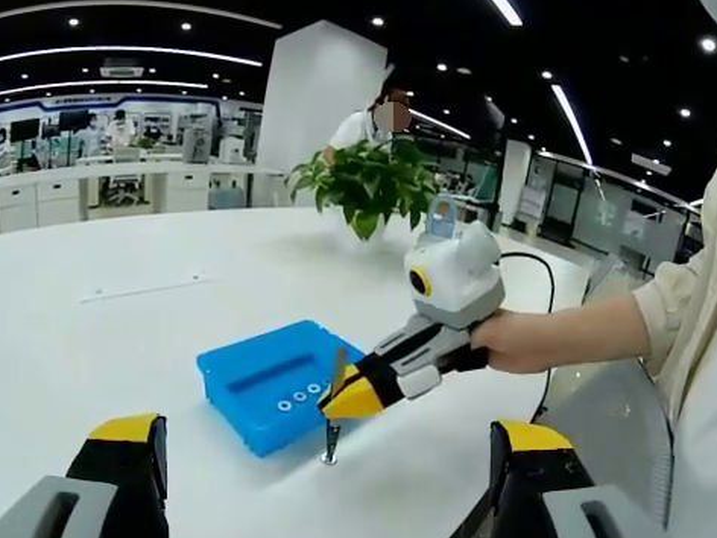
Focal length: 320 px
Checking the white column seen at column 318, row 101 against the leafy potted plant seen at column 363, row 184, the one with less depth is the leafy potted plant.
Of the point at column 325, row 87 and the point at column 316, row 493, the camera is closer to the point at column 316, row 493.
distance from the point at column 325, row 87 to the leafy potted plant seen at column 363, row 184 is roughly 2.58 metres
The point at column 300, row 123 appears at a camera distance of 2.83 metres.
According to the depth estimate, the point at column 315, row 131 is 2.85 metres from the camera.
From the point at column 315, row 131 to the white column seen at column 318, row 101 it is 0.31 metres.
